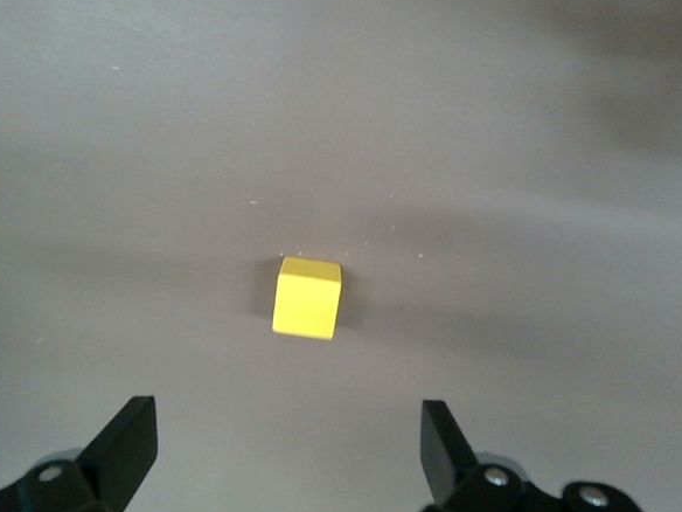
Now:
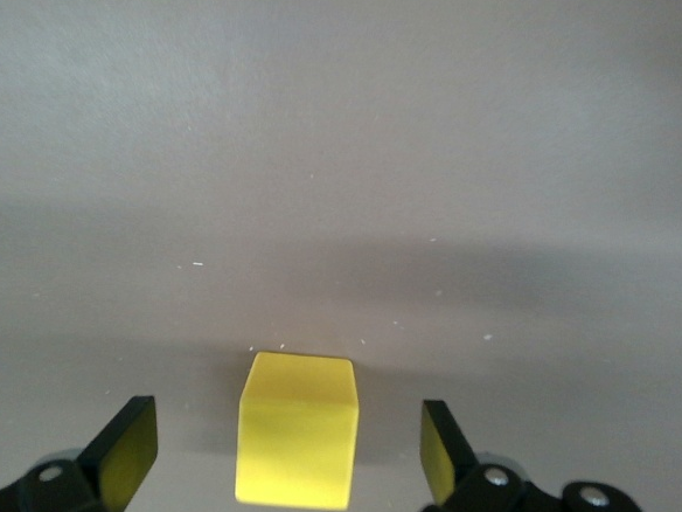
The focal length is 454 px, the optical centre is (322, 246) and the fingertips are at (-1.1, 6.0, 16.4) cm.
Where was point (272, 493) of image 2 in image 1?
[292, 327]
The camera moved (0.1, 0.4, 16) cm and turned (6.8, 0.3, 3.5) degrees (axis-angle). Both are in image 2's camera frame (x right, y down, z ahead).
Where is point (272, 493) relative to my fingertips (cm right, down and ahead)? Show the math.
Same point in image 1: (292, 327)
Lens distortion: small
Without the rotation = (292, 327) rotated by (-6.8, -0.3, -3.5) degrees = (296, 386)
Shift in y = 386 − 493 = -107 px
Pixels from centre = 386 − 246 = 140 px
Depth = (focal length × move down − pixels from centre × move ahead) ÷ shift = (454 × 0.4 − 140 × 16) ÷ (-107) = (181.6 − 2240) ÷ (-107) = -2058.4 ÷ (-107) = 19.2 cm
Right of the camera = (x − centre x) × depth ÷ focal length = (272 − 322) × 19.2 ÷ 454 = -2.1 cm
Down from the camera = (y − centre y) × depth ÷ focal length = (493 − 246) × 19.2 ÷ 454 = 10.4 cm
From the fingertips = (right, down, depth) − fingertips = (-2.1, 10.4, 19.2) − (-1.1, 6.0, 16.4) = (-1.0, 4.4, 2.8) cm
Between the fingers? no
